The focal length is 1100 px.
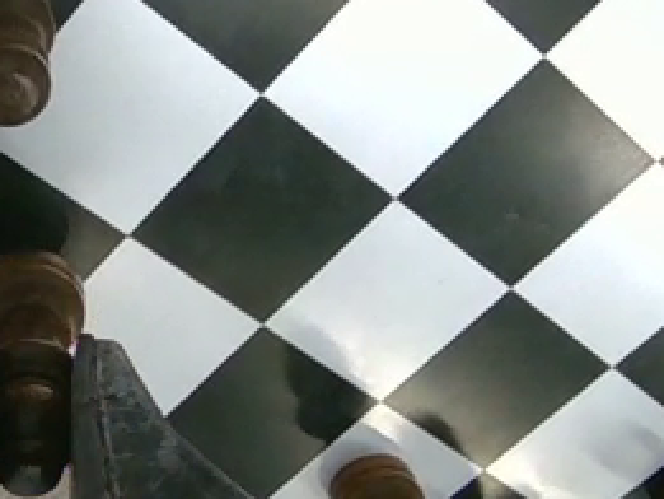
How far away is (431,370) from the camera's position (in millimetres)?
215

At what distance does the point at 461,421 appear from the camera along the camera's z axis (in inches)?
8.85

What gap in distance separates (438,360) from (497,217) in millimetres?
31

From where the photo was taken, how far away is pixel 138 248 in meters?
0.181

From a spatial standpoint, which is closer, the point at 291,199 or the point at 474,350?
the point at 291,199

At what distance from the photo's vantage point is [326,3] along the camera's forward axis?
168 mm

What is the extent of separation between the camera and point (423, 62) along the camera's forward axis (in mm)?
178

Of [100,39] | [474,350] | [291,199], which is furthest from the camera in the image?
[474,350]

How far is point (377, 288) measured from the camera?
0.201 m

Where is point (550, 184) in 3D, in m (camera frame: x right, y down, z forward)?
(0.035, -0.011, 0.199)

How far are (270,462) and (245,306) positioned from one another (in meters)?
0.038

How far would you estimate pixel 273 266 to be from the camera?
19.1cm

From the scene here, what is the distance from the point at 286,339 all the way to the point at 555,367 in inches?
2.12

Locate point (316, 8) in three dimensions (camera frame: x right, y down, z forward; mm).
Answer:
(-3, -36, 167)

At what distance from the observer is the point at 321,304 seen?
0.652ft

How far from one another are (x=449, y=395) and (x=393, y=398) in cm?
1.1

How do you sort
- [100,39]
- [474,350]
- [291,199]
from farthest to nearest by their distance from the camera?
[474,350] → [291,199] → [100,39]

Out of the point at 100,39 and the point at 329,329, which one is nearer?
the point at 100,39

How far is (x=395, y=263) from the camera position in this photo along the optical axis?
0.198 m

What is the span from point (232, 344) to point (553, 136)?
63 mm

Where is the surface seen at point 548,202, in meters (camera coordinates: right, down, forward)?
(0.035, -0.008, 0.201)

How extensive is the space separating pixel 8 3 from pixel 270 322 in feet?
0.256
